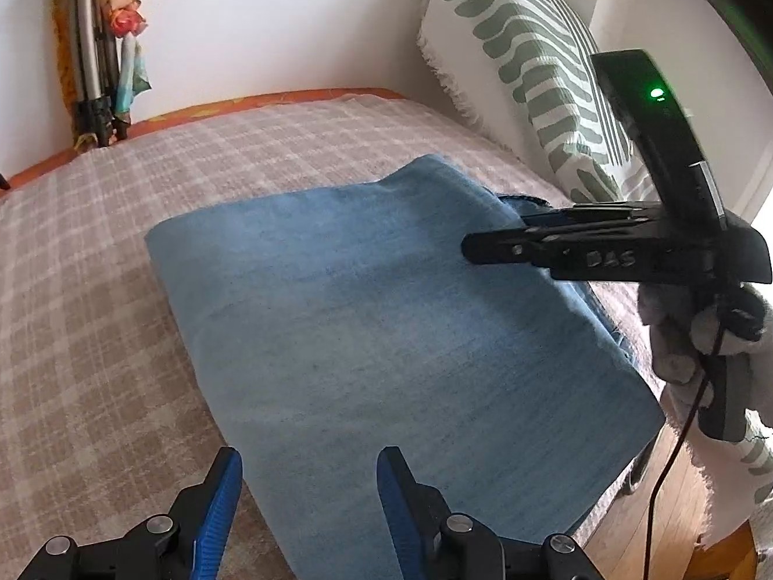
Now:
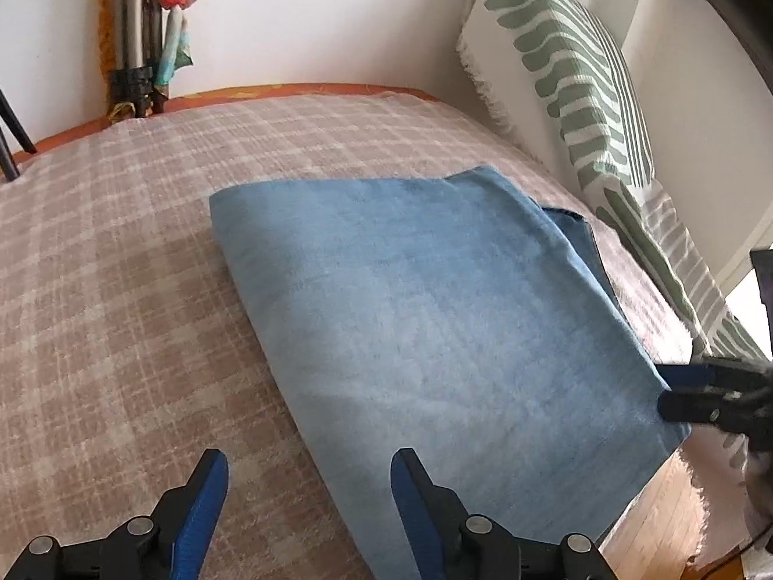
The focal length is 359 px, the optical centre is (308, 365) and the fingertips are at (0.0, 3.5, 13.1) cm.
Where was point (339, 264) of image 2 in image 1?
[256, 288]
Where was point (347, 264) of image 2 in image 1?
[264, 287]
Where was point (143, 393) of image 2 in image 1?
[103, 418]
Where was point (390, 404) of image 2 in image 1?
[304, 425]
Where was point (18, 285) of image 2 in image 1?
out of view
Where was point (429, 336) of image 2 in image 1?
[349, 352]
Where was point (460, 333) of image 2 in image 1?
[385, 345]
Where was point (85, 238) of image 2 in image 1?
[52, 273]
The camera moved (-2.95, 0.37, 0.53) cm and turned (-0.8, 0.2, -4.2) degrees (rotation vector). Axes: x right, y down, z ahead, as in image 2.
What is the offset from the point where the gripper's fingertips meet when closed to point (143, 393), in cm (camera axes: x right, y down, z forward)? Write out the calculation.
Match in image 1: (103, 418)
Lens distortion: too large to triangulate
Estimated depth ≈ 15.7 cm
Right of the camera ≈ -7.8 cm
Down from the camera ≈ 1.3 cm
From the fingertips = (right, down, depth) − fingertips = (-7.8, 1.3, 15.7) − (0.0, 3.5, 13.1) = (-7.8, -2.2, 2.6) cm
Between the fingers? no
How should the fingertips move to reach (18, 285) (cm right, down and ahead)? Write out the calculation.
Match in image 1: out of view, so can't triangulate
Estimated depth ≈ 17.9 cm
Right of the camera ≈ -19.6 cm
Down from the camera ≈ -5.4 cm
From the fingertips = (right, down, depth) − fingertips = (-19.6, -5.4, 17.9) − (0.0, 3.5, 13.1) = (-19.6, -8.9, 4.8) cm
Between the fingers? no
